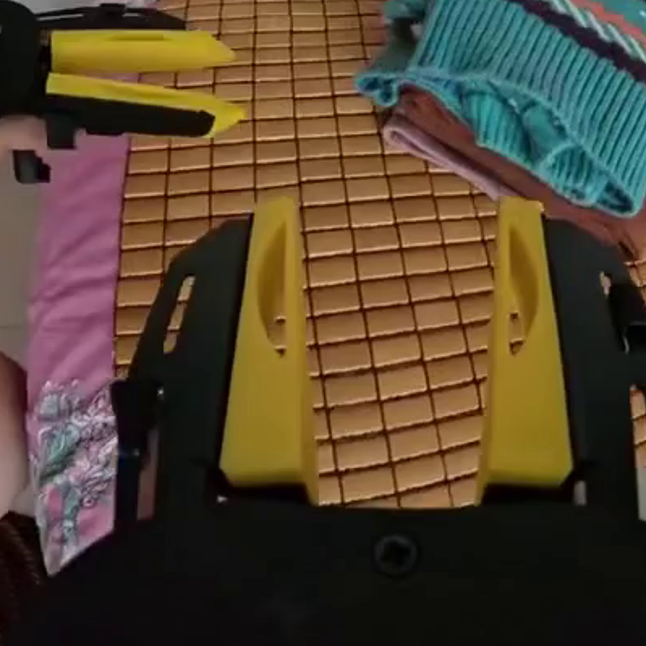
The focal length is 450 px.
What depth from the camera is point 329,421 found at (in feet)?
1.135

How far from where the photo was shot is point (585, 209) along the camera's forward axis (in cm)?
32.2

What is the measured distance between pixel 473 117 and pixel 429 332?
0.176 m

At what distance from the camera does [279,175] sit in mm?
382

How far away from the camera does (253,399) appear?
0.077 metres

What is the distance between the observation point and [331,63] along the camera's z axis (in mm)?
407

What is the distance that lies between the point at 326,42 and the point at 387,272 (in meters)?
0.260

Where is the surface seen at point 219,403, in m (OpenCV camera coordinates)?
(-0.017, 0.014, 0.077)

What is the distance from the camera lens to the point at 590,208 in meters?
0.319

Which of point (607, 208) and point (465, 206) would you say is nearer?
point (607, 208)

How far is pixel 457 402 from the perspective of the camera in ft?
1.157

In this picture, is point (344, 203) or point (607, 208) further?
point (344, 203)

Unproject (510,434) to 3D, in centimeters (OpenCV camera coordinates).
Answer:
(2.8, 1.9, 6.7)

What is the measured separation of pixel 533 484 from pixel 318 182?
353 millimetres

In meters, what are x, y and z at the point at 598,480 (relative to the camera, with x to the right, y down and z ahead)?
(0.039, 0.026, 0.059)

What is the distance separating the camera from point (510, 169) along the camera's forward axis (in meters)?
0.335

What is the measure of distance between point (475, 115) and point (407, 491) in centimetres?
29.5

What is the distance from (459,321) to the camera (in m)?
0.364

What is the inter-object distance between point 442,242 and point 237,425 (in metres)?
0.335

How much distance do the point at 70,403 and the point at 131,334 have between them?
82 mm
